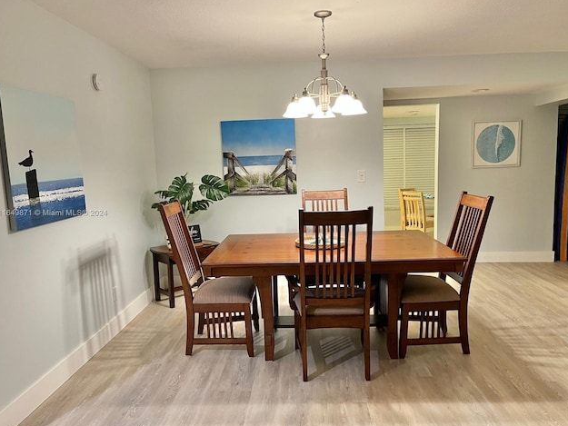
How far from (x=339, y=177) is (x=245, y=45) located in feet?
5.07

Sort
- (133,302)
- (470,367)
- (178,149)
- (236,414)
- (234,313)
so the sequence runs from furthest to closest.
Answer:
(178,149), (133,302), (234,313), (470,367), (236,414)

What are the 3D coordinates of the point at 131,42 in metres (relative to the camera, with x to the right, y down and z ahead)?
(-1.17, -1.31, 3.13)

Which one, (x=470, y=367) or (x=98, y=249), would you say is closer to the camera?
(x=470, y=367)

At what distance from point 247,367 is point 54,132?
1848 millimetres

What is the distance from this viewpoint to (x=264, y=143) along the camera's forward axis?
405 centimetres

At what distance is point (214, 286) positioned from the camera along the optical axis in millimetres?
2759

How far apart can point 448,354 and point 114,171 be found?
2768mm

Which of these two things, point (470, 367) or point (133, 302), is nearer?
point (470, 367)

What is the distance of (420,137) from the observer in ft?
23.3

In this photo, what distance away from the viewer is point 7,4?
2101 mm

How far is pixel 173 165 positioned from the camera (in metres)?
4.17

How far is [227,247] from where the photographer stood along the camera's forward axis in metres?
2.84

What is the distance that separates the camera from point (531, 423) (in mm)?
1950

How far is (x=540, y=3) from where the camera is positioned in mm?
2516

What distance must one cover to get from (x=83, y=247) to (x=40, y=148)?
76 cm

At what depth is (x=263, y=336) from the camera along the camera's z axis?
302 centimetres

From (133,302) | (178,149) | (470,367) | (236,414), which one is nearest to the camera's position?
(236,414)

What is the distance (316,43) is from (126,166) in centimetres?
188

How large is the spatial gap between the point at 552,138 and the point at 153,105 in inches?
175

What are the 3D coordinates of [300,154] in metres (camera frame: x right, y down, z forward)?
(0.16, -0.58, 4.09)

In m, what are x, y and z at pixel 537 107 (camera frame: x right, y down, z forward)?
(2.89, -1.20, 4.67)
